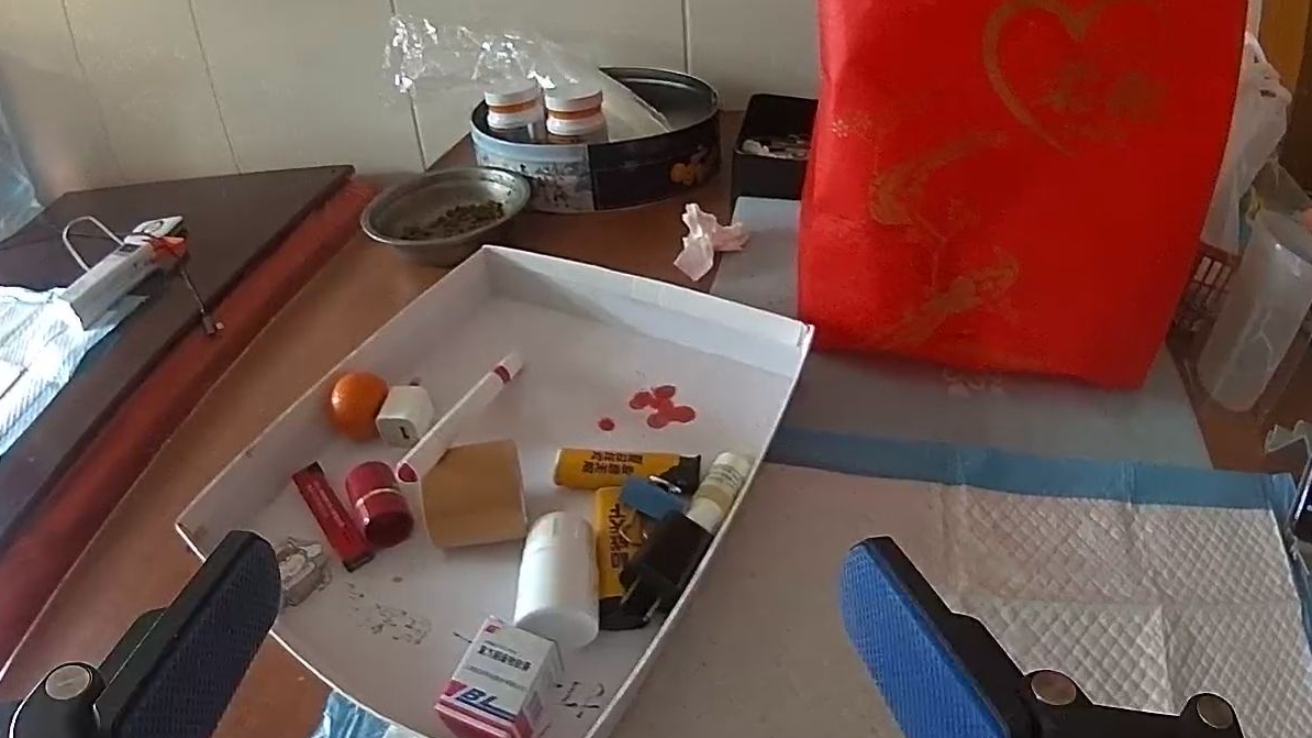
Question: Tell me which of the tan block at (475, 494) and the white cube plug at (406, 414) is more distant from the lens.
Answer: The white cube plug

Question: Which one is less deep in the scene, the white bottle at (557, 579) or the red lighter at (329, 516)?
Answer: The white bottle

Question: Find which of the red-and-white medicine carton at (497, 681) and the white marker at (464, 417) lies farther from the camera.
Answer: The white marker

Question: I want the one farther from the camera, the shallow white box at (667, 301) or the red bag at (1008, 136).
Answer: The shallow white box

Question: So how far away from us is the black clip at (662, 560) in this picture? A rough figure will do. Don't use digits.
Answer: Twenty-nine centimetres

